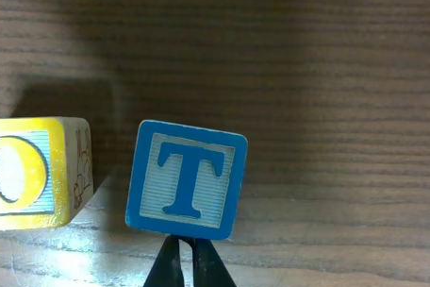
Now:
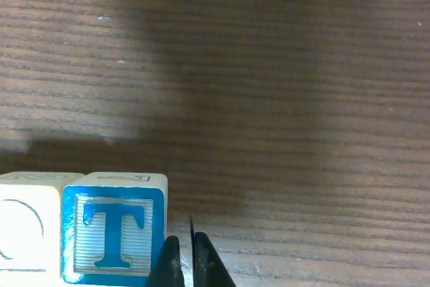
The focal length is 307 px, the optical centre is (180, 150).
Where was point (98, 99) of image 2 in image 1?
[70, 39]
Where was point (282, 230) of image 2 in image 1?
[274, 171]
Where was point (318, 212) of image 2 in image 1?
[310, 150]
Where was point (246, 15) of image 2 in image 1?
out of view
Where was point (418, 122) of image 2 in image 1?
[410, 50]
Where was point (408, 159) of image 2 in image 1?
[401, 89]
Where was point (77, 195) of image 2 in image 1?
moved
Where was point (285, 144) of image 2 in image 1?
[273, 79]
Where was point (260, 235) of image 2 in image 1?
[252, 177]
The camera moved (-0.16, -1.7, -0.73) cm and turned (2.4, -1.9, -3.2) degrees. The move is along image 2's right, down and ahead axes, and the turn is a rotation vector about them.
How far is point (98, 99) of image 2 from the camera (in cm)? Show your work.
Match in image 1: (70, 39)
Lens distortion: small
With the camera's turn undone = (70, 39) rotated by (-2.4, 1.9, 3.2) degrees = (89, 49)
Parallax in y = 49 - 99 = -50 px
Pixels from centre = 49 - 150 = -101 px
Depth = (focal length * move down - pixels from centre * move ahead) / parallax = (307 * (-1.7) - (-101) * (-0.73)) / (-50) = (-521.9 - 73.73) / (-50) = -595.63 / (-50) = 11.9 cm
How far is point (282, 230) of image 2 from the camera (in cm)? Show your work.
Match in image 1: (274, 171)
Lens distortion: small
With the camera's turn undone = (274, 171) rotated by (-2.4, 1.9, 3.2) degrees = (284, 190)
Parallax in y = 190 - 230 = -40 px
Pixels from centre = 190 - 150 = 40 px
Depth = (focal length * move down - pixels from centre * move ahead) / parallax = (307 * (-1.7) - 40 * (-0.73)) / (-40) = (-521.9 - (-29.2)) / (-40) = -492.7 / (-40) = 12.3 cm
